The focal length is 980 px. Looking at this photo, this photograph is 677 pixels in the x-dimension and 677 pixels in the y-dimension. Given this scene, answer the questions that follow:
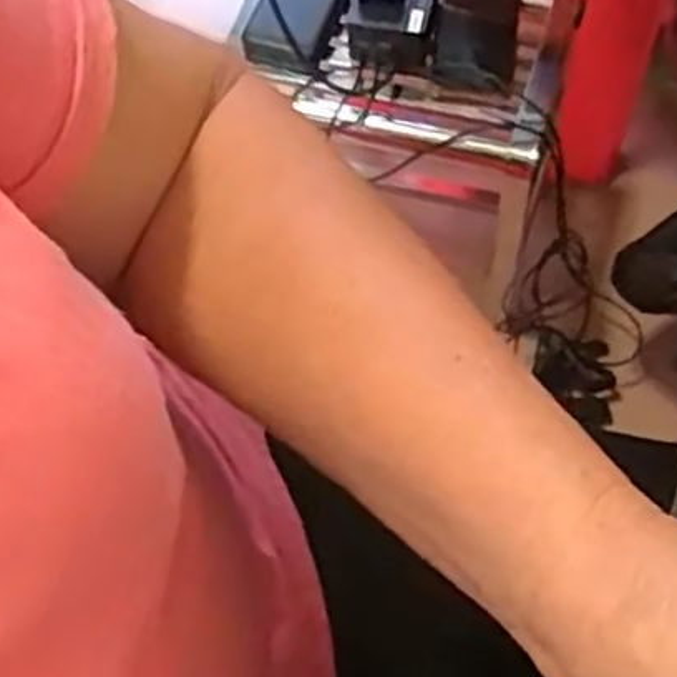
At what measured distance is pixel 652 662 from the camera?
7.37 inches

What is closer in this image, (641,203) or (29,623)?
(29,623)

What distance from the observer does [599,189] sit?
3.992 feet

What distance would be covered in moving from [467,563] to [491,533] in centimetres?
1.9

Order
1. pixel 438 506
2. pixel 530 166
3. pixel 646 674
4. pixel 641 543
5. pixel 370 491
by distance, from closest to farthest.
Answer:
pixel 646 674 < pixel 641 543 < pixel 438 506 < pixel 370 491 < pixel 530 166

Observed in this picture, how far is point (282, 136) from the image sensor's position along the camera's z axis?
1.061ft

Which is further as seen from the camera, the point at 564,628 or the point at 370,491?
the point at 370,491

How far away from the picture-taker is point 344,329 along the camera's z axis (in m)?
0.270

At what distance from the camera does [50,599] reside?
0.220 meters

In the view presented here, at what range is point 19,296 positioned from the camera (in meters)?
0.221

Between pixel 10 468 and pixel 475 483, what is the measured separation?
0.341 feet

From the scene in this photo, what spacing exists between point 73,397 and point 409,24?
2.355 ft

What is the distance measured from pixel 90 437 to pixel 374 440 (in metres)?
0.074

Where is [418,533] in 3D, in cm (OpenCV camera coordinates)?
(2.2, 5.2, 26.0)

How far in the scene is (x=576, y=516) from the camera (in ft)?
0.709

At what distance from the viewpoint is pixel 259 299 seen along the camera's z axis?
0.290 m

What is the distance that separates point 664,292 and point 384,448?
2.299 ft

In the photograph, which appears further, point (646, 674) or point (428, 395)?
point (428, 395)

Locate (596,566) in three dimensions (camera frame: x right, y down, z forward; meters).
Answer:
(0.055, 0.049, 0.206)

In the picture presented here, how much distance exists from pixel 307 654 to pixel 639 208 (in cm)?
92.2

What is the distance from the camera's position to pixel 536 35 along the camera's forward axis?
962 millimetres

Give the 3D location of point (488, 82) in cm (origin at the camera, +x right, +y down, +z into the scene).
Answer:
(13.5, -22.9, 88.1)

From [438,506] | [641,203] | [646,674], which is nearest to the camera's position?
[646,674]
